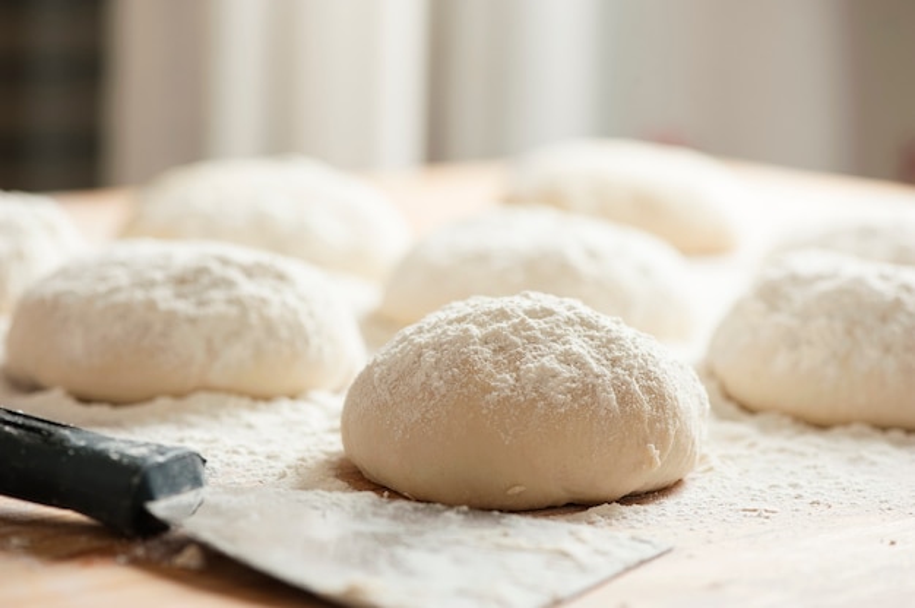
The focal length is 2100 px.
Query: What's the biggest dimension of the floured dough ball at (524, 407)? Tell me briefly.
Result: 10.8 centimeters or so.
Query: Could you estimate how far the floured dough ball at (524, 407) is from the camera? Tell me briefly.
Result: 61.5 centimeters.
